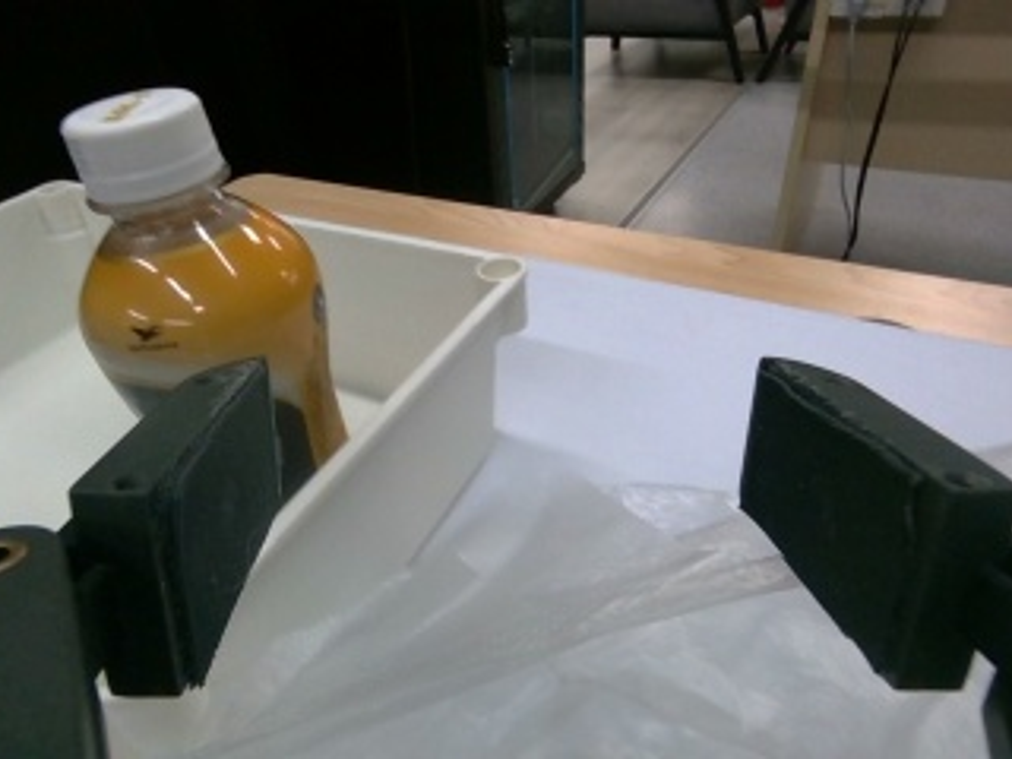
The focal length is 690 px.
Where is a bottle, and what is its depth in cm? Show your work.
Position in the image: (191, 298)
Endpoints: (81, 310), (318, 272)
Size in the image = √((318 − 81)² + (310 − 272)²) = 240 px
Physical size ≈ 5.6 cm
Depth = focal length × physical size / size in the image = 690 × 5.6 / 240 = 16.1 cm
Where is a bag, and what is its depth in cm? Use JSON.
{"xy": [627, 630], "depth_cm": 21.9}
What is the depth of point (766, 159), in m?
2.244
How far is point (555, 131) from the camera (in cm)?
191.1
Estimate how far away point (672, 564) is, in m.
0.237
